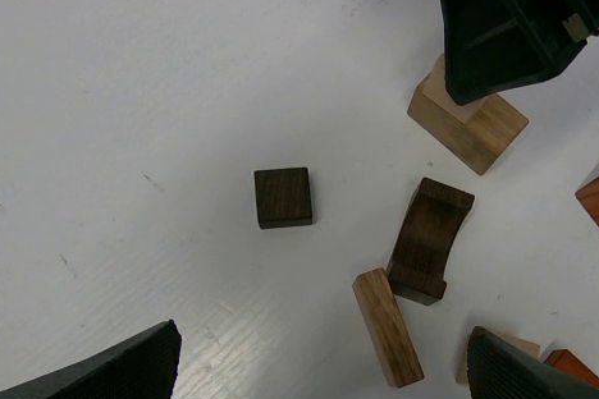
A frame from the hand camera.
A vertical partition drawn in the image halfway between the tan bar and the dark cube at (284,197) splits the picture in two. Which part holds the tan bar: right or left? -> Right
Reading this image like a line of Arabic text, which would you reach first, the tan bar or the dark cube at (284,197)? -> The tan bar
If this photo were flipped upside down, would the tan bar appear above the dark cube at (284,197)? -> Yes
If the arm jogs its gripper a bit to the left in the camera image, does that move it away from or toward the dark arch? -> Away from
